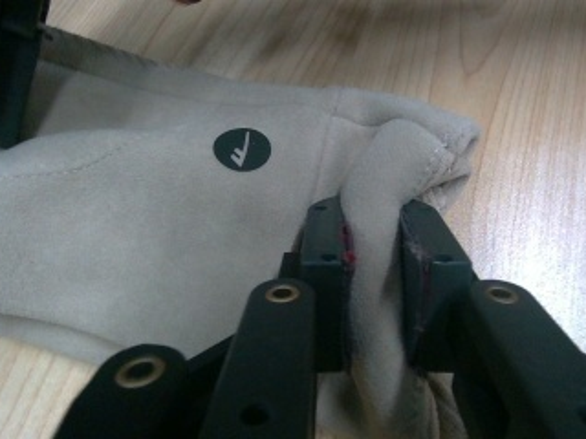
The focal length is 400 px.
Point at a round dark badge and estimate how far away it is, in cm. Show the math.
Location: (240, 147)
Edges: (215, 149), (270, 149)
Size in the image = 270 − 215 = 55 px
Real size ≈ 1.5 cm
Distance = focal length × real size / size in the image = 400 × 1.5 / 55 = 10.9 cm
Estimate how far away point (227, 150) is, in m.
0.110
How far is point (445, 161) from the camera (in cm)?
10.4
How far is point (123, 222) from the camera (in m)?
0.103
